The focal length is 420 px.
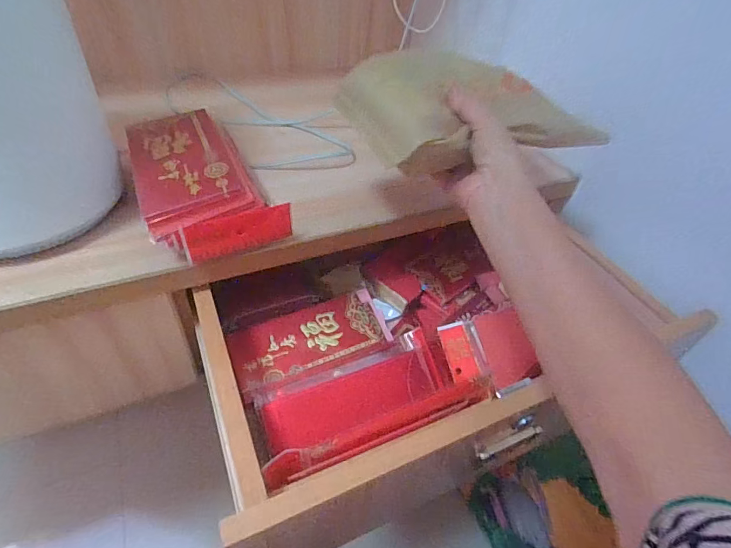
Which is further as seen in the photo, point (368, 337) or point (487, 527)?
point (487, 527)

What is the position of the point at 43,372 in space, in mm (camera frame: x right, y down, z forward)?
(-316, 97, 415)

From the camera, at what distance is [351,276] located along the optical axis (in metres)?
0.553

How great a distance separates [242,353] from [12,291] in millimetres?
215

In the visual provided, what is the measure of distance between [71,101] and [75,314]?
19.0 centimetres

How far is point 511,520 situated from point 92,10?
3.804ft

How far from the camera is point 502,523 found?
2.989 feet

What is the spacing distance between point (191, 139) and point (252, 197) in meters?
0.117

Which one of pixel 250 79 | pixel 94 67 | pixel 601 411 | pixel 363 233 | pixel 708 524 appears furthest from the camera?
pixel 250 79

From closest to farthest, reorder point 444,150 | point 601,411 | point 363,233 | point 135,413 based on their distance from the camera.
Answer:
point 601,411
point 444,150
point 363,233
point 135,413

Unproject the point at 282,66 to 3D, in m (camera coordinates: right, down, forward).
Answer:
(-0.153, -0.383, 0.779)

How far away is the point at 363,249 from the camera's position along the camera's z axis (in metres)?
0.589

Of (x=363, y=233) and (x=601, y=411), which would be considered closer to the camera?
(x=601, y=411)

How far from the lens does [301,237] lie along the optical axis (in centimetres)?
43.2

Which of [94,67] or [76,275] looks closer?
[76,275]

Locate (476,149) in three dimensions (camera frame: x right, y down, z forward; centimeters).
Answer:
(9.4, -10.6, 35.9)

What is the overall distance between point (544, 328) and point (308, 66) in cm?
70.4

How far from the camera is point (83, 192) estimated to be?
40.3cm

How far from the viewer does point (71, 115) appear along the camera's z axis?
37.7cm

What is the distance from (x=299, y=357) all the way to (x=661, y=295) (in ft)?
1.516

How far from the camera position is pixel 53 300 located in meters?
0.361

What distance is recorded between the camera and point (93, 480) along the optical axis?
3.744 feet

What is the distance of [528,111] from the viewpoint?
397 mm
